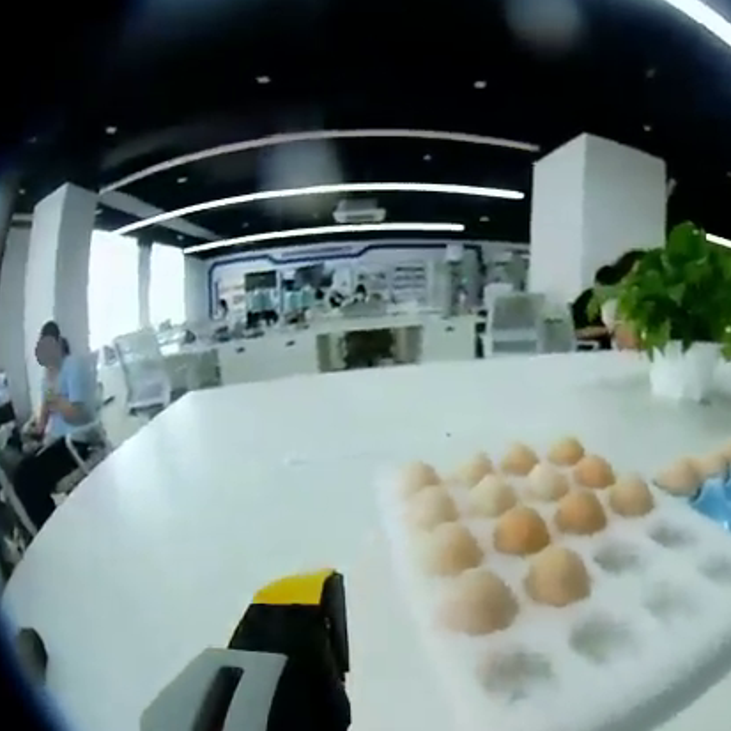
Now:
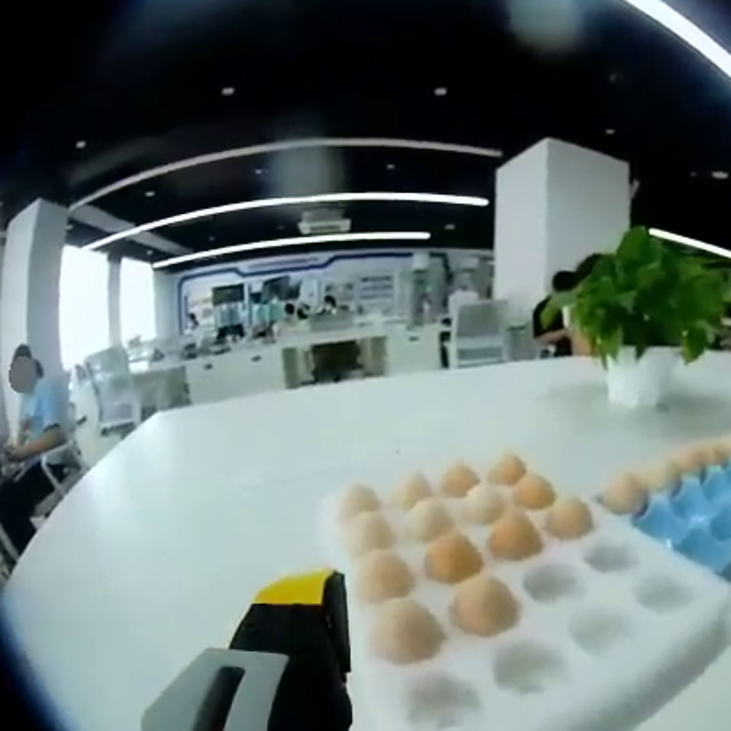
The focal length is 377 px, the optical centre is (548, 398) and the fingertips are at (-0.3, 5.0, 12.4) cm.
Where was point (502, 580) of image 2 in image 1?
[576, 552]
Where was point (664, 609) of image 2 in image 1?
[726, 583]
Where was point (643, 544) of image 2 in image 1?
[701, 523]
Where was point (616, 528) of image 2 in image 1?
[675, 508]
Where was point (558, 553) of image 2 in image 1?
[623, 529]
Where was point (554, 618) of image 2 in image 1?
[626, 589]
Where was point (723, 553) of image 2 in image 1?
out of view
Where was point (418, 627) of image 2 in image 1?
[493, 598]
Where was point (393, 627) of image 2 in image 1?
[468, 598]
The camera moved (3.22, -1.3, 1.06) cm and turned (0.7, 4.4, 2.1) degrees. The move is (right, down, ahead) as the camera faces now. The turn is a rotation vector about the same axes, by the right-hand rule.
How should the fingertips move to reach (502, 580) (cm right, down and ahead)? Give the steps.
Match in image 1: (576, 552)
Lens distortion: too large to triangulate
Estimated depth ≈ 23.3 cm
Right of the camera ≈ -3.1 cm
Down from the camera ≈ 12.4 cm
Offset = (right, down, depth) − fingertips = (-3.1, 12.4, 23.3) − (-0.3, 5.0, 12.4) = (-2.8, 7.4, 10.9) cm
Would the fingertips close on that exact spot? no
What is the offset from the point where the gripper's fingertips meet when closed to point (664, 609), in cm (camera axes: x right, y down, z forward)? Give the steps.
Match in image 1: (726, 583)
Lens distortion: too large to triangulate
Estimated depth ≈ 20.5 cm
Right of the camera ≈ 7.4 cm
Down from the camera ≈ 13.5 cm
Offset = (right, down, depth) − fingertips = (7.4, 13.5, 20.5) − (-0.3, 5.0, 12.4) = (7.7, 8.5, 8.1) cm
Would the fingertips close on that exact spot? no
